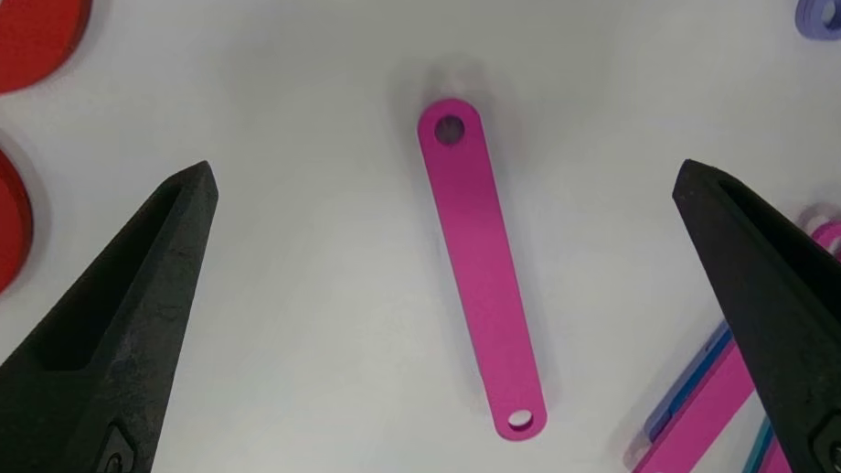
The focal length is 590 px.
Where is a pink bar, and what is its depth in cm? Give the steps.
Position in the image: (453, 146)
Opposite edges: (455, 276), (512, 263)
Size in pixels = √((512 − 455)² + (276 − 263)²) = 58 px
Actual size ≈ 1.9 cm
Depth = focal length × actual size / size in pixels = 590 × 1.9 / 58 = 19.3 cm
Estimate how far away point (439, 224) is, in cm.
20.1
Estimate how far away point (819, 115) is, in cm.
20.1
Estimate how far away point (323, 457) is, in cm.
22.7
